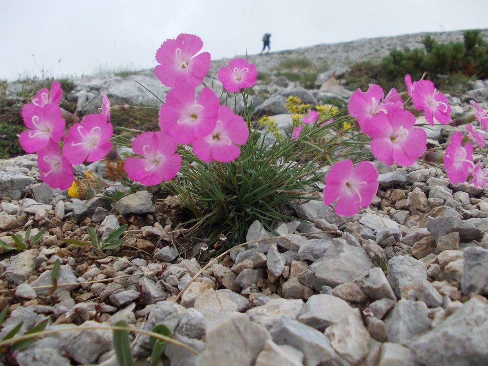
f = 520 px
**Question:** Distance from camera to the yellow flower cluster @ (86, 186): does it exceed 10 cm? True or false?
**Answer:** True.

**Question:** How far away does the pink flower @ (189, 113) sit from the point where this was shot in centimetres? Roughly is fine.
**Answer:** Depth: 20 cm.

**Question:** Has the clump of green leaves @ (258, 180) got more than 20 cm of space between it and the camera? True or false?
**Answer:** True.

